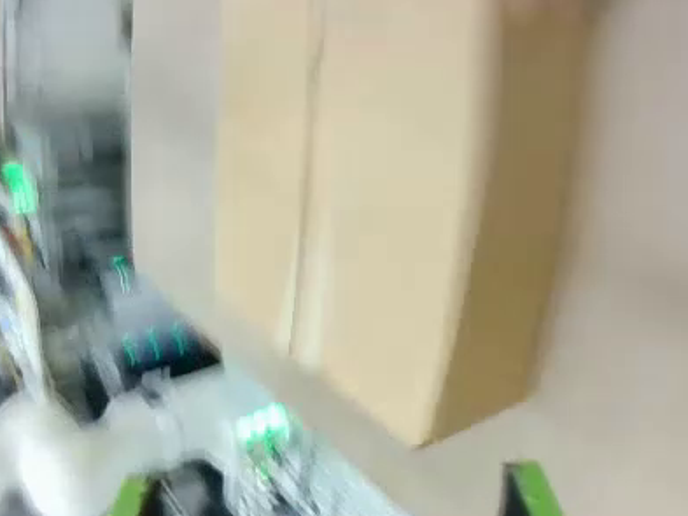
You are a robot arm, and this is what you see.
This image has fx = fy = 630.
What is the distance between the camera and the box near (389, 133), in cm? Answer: About 32.8 centimetres.
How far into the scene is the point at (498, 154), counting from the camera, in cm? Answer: Approximately 29.9 centimetres.
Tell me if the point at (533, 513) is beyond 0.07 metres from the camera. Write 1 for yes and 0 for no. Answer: 1
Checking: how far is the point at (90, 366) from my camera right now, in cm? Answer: Maybe 281.2 centimetres.
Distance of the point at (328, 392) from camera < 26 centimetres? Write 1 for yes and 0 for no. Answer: 0
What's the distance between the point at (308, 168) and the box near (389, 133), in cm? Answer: The distance is about 7.7 centimetres.
